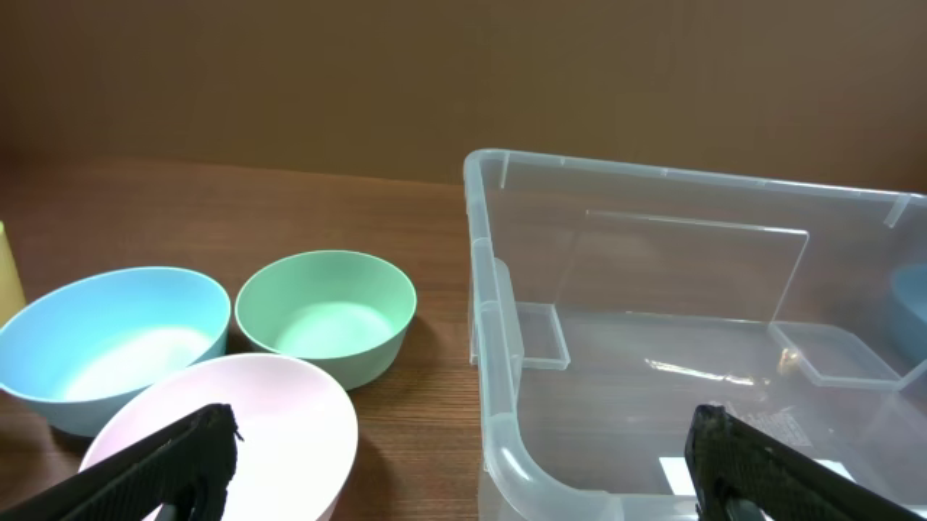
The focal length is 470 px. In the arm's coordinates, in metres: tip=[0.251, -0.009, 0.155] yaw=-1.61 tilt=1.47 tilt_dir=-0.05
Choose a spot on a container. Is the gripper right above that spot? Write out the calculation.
Container: at (684, 288)
Spot straight below the gripper: below the picture
Offset right in the picture ≈ 0.206 m
Offset up in the picture ≈ 0.265 m
Picture right, in the arm's axes = (cos(yaw), sin(yaw)) = (cos(-1.61), sin(-1.61)) = (-0.039, -0.999)
Picture up, in the arm's axes = (-sin(yaw), cos(yaw)) = (0.999, -0.039)
Move = offset right × picture right + offset up × picture up = 0.206 × (-0.039, -0.999) + 0.265 × (0.999, -0.039) = (0.257, -0.216) m
New position = tip + move = (0.251, -0.009) + (0.257, -0.216) = (0.508, -0.225) m
Distance to move = √(0.257² + (-0.216)²) = 0.336 m
Lined up (within 0.02 m)? 0.336 ≥ 0.02, so no
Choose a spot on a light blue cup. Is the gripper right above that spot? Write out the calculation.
Light blue cup: at (131, 324)
Spot straight below the gripper: below the picture
Offset right in the picture ≈ -0.216 m
Offset up in the picture ≈ 0.190 m
Picture right, in the arm's axes = (cos(yaw), sin(yaw)) = (cos(-1.61), sin(-1.61)) = (-0.039, -0.999)
Picture up, in the arm's axes = (-sin(yaw), cos(yaw)) = (0.999, -0.039)
Move = offset right × picture right + offset up × picture up = -0.216 × (-0.039, -0.999) + 0.190 × (0.999, -0.039) = (0.198, 0.208) m
New position = tip + move = (0.251, -0.009) + (0.198, 0.208) = (0.449, 0.199) m
Distance to move = √(0.198² + 0.208²) = 0.287 m
Lined up (within 0.02 m)? 0.287 ≥ 0.02, so no
